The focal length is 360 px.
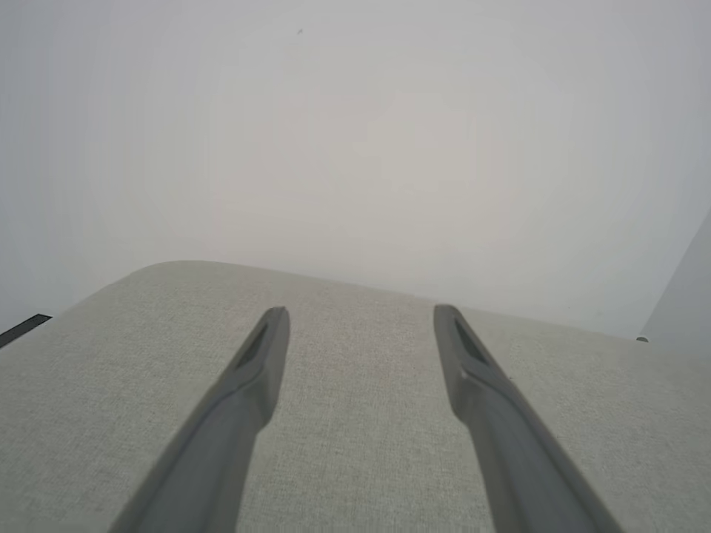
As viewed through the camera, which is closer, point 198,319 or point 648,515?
point 648,515

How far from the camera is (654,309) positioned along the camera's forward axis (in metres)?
0.70

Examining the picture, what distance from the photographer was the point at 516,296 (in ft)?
2.33

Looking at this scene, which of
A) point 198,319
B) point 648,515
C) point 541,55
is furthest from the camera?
point 541,55

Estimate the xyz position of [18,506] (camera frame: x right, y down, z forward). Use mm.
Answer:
(-198, 142, 209)

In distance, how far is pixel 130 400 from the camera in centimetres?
28.7

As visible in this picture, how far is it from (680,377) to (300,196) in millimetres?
601

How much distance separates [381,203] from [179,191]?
37.6 cm

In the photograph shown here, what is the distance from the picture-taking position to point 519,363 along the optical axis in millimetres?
381

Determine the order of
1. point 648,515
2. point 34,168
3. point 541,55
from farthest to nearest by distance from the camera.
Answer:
point 34,168
point 541,55
point 648,515

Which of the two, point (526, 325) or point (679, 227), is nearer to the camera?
point (526, 325)

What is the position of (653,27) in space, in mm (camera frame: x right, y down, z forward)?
(433, -347, 486)

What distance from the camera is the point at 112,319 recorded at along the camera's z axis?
38.8cm

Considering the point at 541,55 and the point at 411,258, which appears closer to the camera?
the point at 541,55

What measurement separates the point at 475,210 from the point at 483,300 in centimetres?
18.6

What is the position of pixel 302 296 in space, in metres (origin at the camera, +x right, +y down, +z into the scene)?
(-0.067, 0.038, 0.464)

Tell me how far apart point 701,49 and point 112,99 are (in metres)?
0.95

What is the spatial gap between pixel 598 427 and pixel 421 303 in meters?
0.23

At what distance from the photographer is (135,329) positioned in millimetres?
374

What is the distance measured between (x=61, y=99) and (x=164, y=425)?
666 mm

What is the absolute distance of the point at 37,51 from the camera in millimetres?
590

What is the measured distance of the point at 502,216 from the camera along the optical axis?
647 mm

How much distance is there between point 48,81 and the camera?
0.61 m
